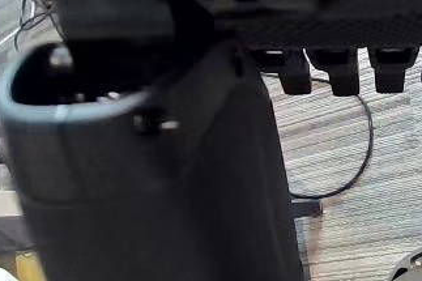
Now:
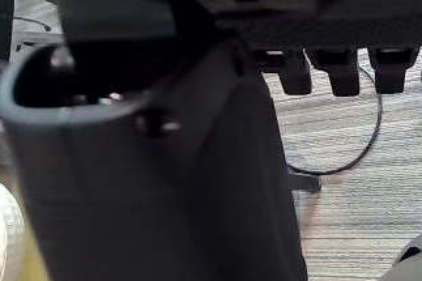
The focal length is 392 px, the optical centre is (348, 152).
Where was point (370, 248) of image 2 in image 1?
[380, 266]
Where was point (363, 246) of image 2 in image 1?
[374, 264]
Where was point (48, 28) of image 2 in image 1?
hidden
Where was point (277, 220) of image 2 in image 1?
on the gripper
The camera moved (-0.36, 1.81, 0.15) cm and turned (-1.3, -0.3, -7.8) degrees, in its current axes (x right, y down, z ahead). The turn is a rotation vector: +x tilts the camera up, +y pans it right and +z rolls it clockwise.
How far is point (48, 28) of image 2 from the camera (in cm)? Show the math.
In image 1: hidden, so can't triangulate
Depth by eye ≈ 93.1 cm
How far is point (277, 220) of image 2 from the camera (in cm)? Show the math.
In image 1: it moves with the camera, so can't triangulate
Depth by eye ≈ 6.4 cm
